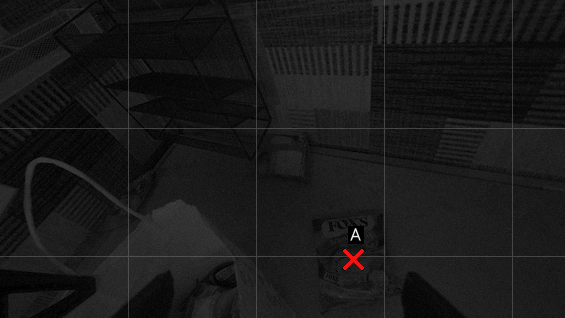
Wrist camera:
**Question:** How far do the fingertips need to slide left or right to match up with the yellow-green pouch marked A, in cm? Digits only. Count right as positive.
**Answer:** +11.9

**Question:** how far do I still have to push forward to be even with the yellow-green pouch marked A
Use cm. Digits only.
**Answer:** 23.7

